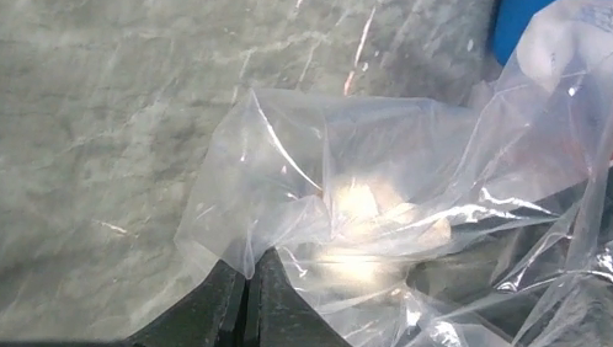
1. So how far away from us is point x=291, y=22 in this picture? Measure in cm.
About 18.5 centimeters from the camera.
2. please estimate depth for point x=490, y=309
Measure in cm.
Point x=490, y=309 sits about 21.0 centimeters away.
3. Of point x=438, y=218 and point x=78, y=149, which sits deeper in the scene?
That's point x=438, y=218.
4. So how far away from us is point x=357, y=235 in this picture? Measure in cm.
The depth is 19.4 centimeters.
